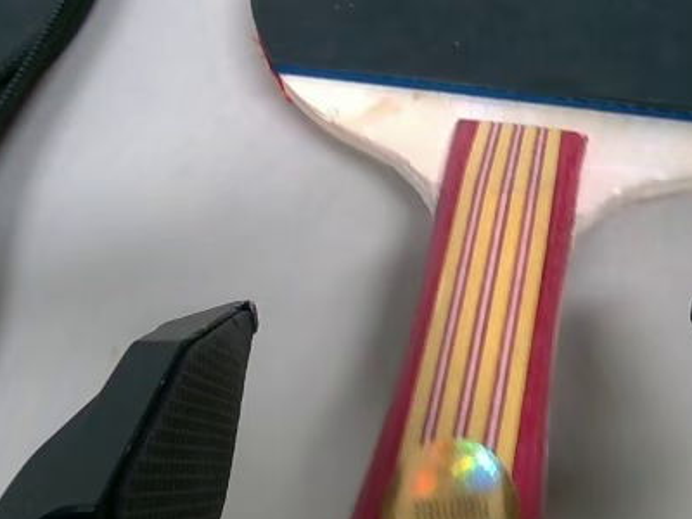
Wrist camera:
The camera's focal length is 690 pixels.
**Question:** distance from camera to the table tennis paddle at [549, 4], in mm?
**Answer:** 153 mm

**Question:** Not the pixel distance, the real one: how far is the point at [493, 9] from the point at [70, 196], in mm?
**Answer:** 114 mm

**Question:** How far would I have to move to get from the table tennis paddle at [549, 4] to the point at [51, 151] in a straight line, in mm?
**Answer:** 131 mm

